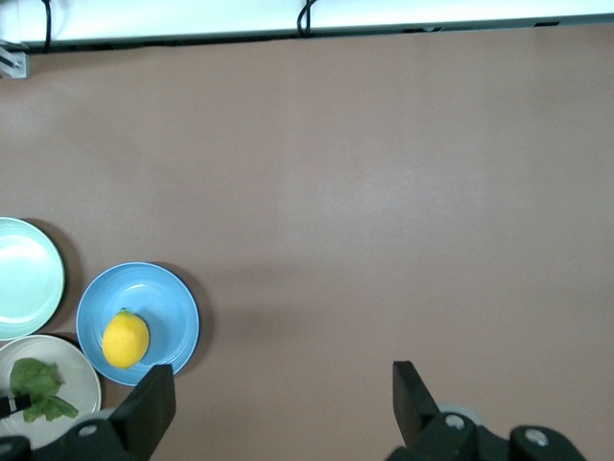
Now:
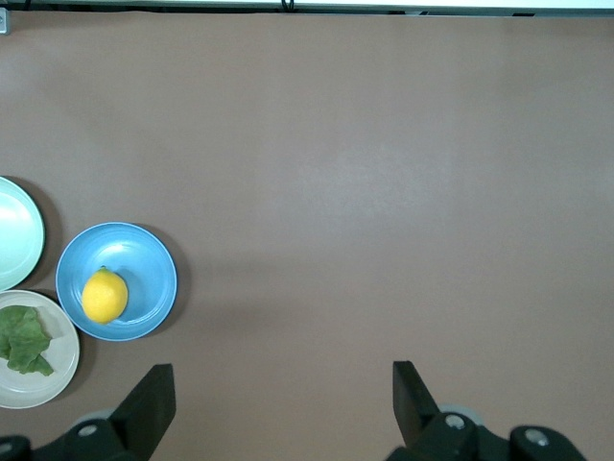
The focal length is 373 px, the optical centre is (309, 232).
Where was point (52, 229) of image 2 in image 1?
[72, 270]
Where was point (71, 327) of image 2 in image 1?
[92, 373]
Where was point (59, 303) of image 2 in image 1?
[80, 348]
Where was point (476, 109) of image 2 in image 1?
[509, 126]
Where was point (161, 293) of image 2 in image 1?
[183, 334]
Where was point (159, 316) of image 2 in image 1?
[182, 358]
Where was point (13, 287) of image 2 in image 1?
[35, 332]
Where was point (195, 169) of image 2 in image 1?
[214, 203]
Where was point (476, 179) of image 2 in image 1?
[513, 201]
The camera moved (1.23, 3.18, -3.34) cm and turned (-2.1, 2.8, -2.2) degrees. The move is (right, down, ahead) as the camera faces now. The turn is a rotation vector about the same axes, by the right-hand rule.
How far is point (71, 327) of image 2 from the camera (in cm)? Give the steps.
In image 1: (92, 373)
Lens distortion: small
Without the rotation = (92, 373) rotated by (2.1, -2.8, 2.2) degrees = (65, 353)
Parallax in y = 353 - 327 = 26 px
Pixels from centre = 353 - 232 = 121 px
Depth = (focal length × move down - pixels from centre × move ahead) / parallax = (373 × 3.18 - 121 × (-3.34)) / 26 = (1186.14 - (-404.14)) / 26 = 1590.28 / 26 = 61.2 cm
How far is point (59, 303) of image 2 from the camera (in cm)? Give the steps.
In image 1: (80, 348)
Lens distortion: small
Without the rotation = (80, 348) rotated by (2.1, -2.8, 2.2) degrees = (53, 327)
Parallax in y = 327 - 303 = 24 px
Pixels from centre = 327 - 232 = 95 px
Depth = (focal length × move down - pixels from centre × move ahead) / parallax = (373 × 3.18 - 95 × (-3.34)) / 24 = (1186.14 - (-317.3)) / 24 = 1503.44 / 24 = 62.6 cm
